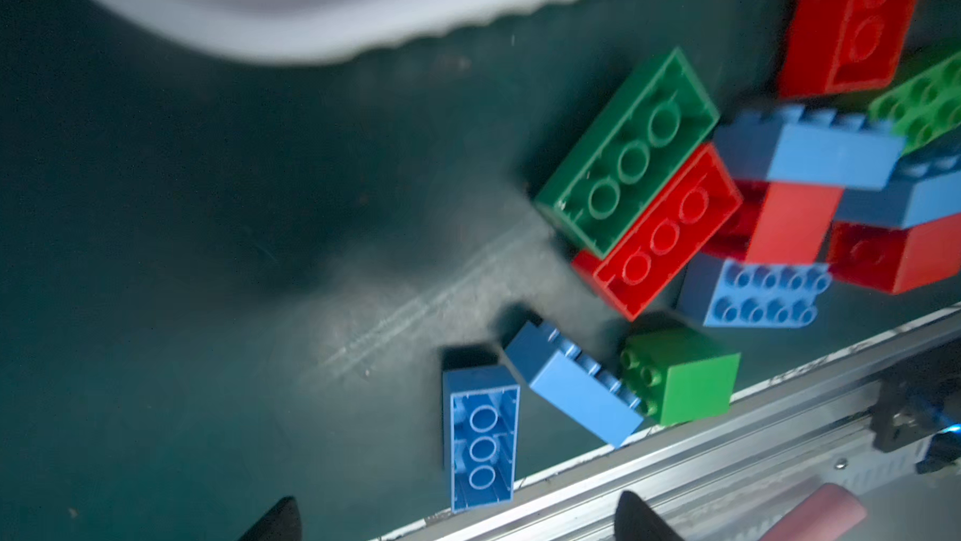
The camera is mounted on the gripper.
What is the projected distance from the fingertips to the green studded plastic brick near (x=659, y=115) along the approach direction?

Close to 8.7 centimeters.

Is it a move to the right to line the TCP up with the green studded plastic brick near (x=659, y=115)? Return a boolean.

true

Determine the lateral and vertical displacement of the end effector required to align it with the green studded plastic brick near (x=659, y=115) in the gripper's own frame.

Move the gripper 7.9 centimeters to the right and 8.6 centimeters up.

